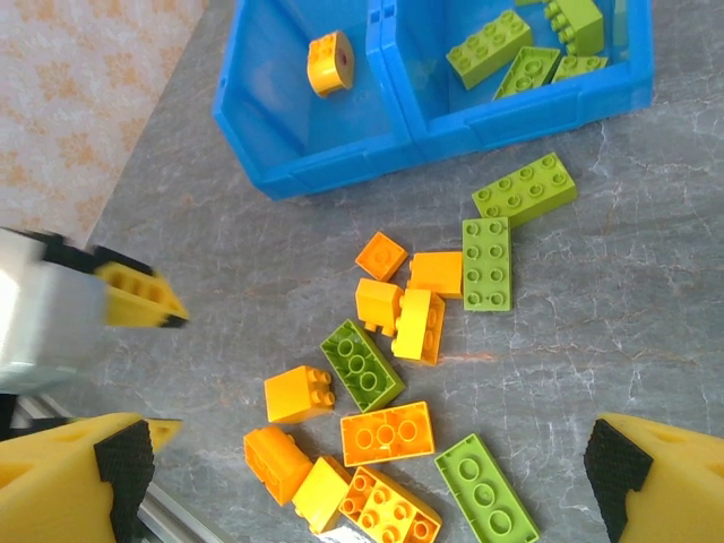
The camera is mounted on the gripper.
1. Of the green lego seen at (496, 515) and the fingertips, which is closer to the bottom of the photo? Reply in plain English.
The green lego seen at (496, 515) is closer to the bottom edge than the fingertips.
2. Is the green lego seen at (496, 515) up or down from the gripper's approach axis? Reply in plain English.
In the gripper frame, the vertical direction toward the green lego seen at (496, 515) is down.
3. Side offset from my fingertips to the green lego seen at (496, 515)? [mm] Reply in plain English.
My estimate is 75 mm to the right.
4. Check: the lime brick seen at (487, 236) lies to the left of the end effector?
No
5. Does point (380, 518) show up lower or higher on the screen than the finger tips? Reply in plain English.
In the 2D image, point (380, 518) appears lower than the finger tips.
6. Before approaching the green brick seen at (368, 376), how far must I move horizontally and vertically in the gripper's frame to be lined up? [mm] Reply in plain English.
The gripper should go 1 mm to the right and 134 mm down.
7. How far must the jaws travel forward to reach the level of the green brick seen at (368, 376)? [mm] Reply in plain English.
Around 180 mm forward.
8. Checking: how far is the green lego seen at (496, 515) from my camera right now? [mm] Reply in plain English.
Close to 256 mm.
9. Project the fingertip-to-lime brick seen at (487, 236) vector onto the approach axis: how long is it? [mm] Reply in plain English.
Around 214 mm to go.
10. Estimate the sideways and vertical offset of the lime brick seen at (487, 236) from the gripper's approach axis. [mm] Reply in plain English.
The alignment correction needed for the lime brick seen at (487, 236) in the tool frame is 82 mm to the right and 41 mm down.
